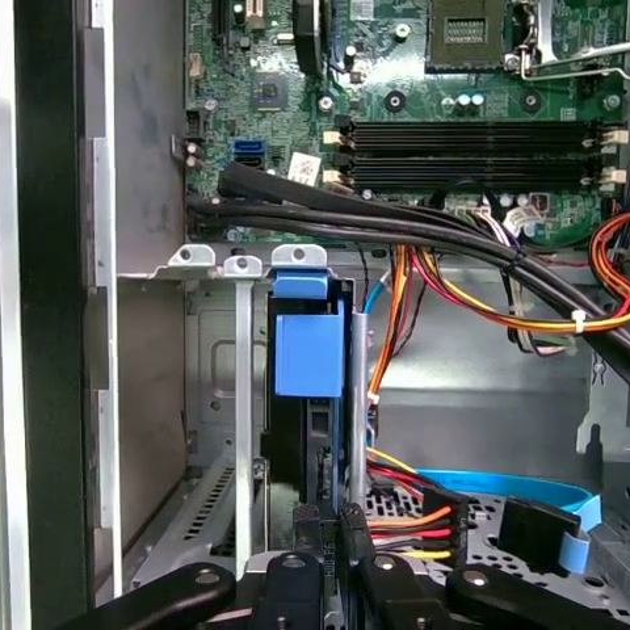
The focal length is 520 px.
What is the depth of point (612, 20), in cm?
27.8
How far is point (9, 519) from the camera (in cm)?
34.3
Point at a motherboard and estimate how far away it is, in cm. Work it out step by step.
Pixel: (398, 101)
Edges: (187, 116), (614, 124)
Apparent span = √((614 - 187)² + (124 - 116)²) = 427 px
Real span ≈ 23.2 cm
Depth = focal length · real span / apparent span = 520 · 23.2 / 427 = 28.3 cm
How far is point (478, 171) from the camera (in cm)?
28.7
